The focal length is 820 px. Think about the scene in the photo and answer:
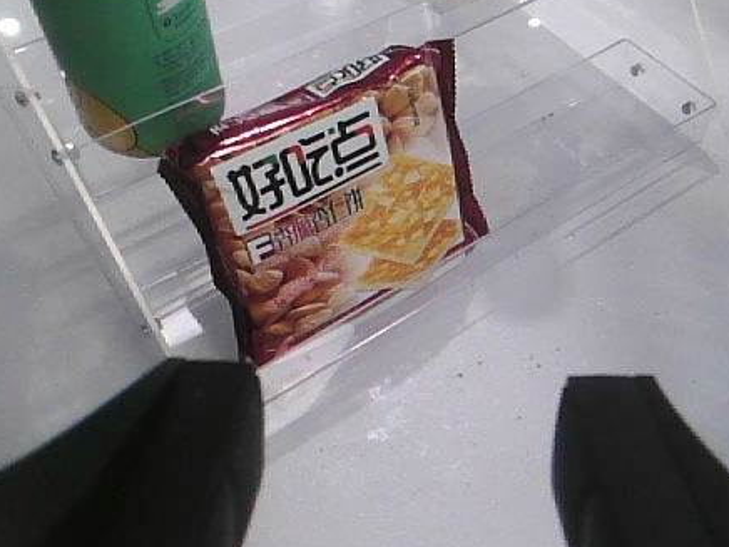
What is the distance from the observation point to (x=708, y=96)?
522 mm

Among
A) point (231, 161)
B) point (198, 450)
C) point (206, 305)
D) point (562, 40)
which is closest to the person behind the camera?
point (198, 450)

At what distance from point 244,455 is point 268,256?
262 millimetres

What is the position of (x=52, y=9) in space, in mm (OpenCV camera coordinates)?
(-116, -99, 313)

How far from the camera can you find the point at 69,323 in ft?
1.45

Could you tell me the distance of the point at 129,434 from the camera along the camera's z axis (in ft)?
0.31

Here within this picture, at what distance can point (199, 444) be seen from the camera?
98 mm

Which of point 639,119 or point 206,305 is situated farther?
point 639,119

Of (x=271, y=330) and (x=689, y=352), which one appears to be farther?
(x=689, y=352)

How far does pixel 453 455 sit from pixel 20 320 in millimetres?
235

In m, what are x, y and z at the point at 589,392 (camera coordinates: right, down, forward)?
(0.030, 0.016, 0.107)

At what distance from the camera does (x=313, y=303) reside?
0.39m

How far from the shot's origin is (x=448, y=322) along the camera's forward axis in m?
0.43

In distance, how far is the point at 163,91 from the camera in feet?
1.13

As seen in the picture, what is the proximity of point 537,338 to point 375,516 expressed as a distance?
12.2cm

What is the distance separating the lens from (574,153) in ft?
1.63

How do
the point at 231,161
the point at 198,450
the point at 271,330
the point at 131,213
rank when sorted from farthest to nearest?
the point at 131,213
the point at 271,330
the point at 231,161
the point at 198,450

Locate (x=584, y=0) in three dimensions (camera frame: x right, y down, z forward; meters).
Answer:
(0.162, -0.200, 0.587)

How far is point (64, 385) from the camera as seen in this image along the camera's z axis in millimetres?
420

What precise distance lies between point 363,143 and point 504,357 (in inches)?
5.27

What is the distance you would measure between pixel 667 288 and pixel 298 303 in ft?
0.66

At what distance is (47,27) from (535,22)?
0.36 m

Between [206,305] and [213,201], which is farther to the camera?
[206,305]
